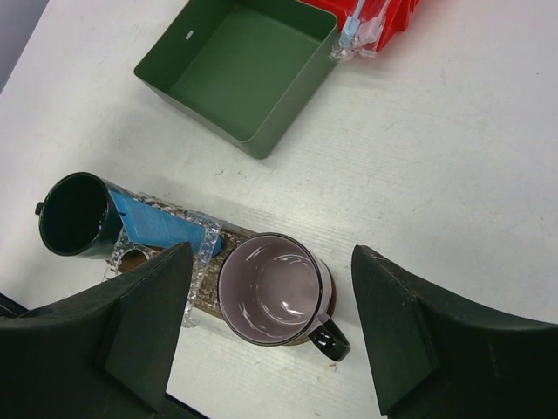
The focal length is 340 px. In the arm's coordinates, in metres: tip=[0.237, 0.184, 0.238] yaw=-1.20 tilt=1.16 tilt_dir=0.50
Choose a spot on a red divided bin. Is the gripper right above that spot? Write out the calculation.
Red divided bin: pixel (396, 17)
Where the gripper would land: (319, 275)
Error right in the image ≈ 0.087 m
Error up in the image ≈ 0.296 m
Image right, in the arm's axes = (cos(yaw), sin(yaw)) = (cos(-1.20), sin(-1.20)) = (0.362, -0.932)
Image up, in the arm's axes = (-sin(yaw), cos(yaw)) = (0.932, 0.362)
Move = error right × image right + error up × image up = 0.087 × (0.362, -0.932) + 0.296 × (0.932, 0.362) = (0.307, 0.026) m
Target = tip + move = (0.237, 0.184) + (0.307, 0.026) = (0.544, 0.210) m
Length of the move = √(0.307² + 0.026²) = 0.308 m
Lined up (within 0.02 m)? 0.308 ≥ 0.02, so no
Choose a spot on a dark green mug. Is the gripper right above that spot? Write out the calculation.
Dark green mug: pixel (80, 224)
Where the gripper would land: (319, 275)
Error right in the image ≈ -0.286 m
Error up in the image ≈ 0.066 m
Image right, in the arm's axes = (cos(yaw), sin(yaw)) = (cos(-1.20), sin(-1.20)) = (0.362, -0.932)
Image up, in the arm's axes = (-sin(yaw), cos(yaw)) = (0.932, 0.362)
Move = error right × image right + error up × image up = -0.286 × (0.362, -0.932) + 0.066 × (0.932, 0.362) = (-0.042, 0.290) m
Target = tip + move = (0.237, 0.184) + (-0.042, 0.290) = (0.195, 0.474) m
Length of the move = √((-0.042)² + 0.290²) = 0.293 m
Lined up (within 0.02 m)? 0.293 ≥ 0.02, so no
